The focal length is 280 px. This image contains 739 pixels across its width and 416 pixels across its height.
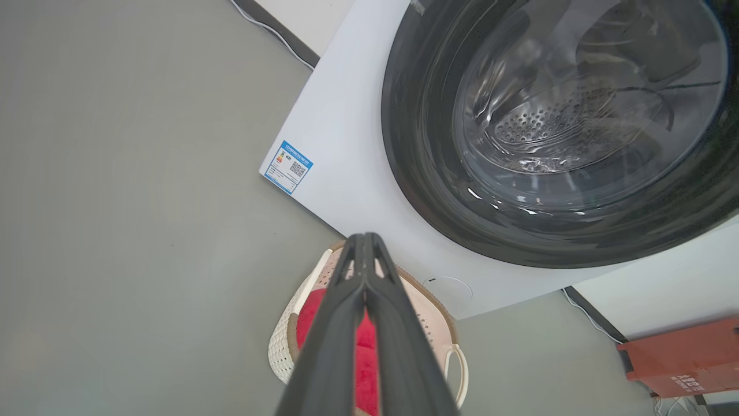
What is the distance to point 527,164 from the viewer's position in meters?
0.426

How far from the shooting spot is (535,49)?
0.336 m

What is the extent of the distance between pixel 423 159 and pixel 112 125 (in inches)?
21.40

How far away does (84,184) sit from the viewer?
413 millimetres

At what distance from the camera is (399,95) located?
0.377 m

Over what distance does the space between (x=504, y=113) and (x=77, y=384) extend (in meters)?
0.634

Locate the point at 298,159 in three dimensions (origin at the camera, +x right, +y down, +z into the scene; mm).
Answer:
(-125, -75, 515)

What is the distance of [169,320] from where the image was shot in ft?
1.269

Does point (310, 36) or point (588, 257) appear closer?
point (588, 257)

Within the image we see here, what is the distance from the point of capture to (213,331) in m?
0.411

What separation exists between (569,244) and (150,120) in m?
0.766

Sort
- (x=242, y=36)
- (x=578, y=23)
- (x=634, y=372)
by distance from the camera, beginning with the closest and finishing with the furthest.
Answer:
(x=578, y=23) < (x=242, y=36) < (x=634, y=372)

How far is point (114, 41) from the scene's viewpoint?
57.3 centimetres

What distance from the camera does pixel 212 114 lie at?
2.028 ft

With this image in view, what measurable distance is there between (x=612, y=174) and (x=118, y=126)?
2.643 ft

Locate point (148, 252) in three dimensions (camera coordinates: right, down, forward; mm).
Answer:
(-328, 79, 416)

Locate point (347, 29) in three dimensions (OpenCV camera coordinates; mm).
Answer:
(-25, -219, 359)

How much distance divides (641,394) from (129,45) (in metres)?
2.060

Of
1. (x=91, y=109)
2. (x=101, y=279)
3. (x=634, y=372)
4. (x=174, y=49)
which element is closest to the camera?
(x=101, y=279)

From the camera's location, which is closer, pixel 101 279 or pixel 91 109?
pixel 101 279

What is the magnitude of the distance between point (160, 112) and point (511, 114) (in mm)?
636

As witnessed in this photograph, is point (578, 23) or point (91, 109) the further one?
point (91, 109)

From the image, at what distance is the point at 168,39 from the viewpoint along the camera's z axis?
661 mm
